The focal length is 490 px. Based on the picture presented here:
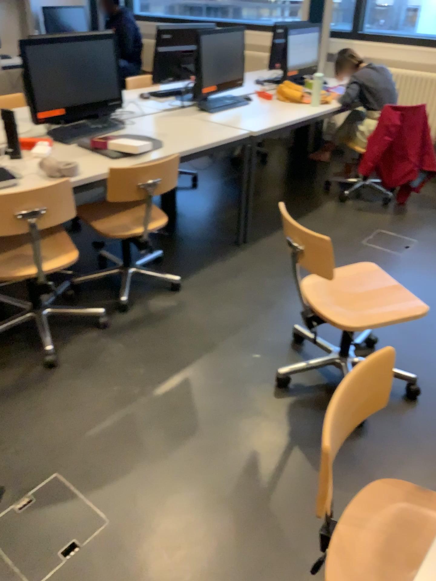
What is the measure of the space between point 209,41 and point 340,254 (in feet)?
5.46

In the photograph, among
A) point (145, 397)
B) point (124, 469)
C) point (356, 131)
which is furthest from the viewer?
point (356, 131)

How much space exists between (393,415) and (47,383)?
1.42m

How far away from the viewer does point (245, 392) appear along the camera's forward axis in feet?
6.68

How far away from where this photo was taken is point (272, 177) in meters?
4.28

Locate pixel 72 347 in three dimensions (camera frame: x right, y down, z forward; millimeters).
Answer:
(-667, 291, 2256)

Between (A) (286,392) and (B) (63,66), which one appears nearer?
(A) (286,392)

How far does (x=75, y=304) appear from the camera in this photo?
2543mm

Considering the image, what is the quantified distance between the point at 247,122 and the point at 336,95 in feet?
3.06

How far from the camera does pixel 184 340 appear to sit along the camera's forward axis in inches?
91.6

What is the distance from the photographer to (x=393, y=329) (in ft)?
7.98

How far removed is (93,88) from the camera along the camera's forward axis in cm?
267

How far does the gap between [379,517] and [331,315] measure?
83 cm

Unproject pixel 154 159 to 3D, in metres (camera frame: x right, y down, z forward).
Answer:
(-0.29, -0.58, 2.27)

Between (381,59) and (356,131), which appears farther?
(381,59)

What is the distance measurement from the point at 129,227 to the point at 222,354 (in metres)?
0.82

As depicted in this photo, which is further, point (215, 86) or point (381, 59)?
point (381, 59)

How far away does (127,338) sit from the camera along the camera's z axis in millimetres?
2326

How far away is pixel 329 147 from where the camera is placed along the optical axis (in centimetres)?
435

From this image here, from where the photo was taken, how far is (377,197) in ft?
13.0

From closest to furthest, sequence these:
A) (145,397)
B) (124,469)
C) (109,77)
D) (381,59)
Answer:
(124,469), (145,397), (109,77), (381,59)

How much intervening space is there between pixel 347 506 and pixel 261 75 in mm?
3851

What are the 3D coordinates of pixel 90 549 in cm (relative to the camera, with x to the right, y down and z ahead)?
(-37, 78, 145)
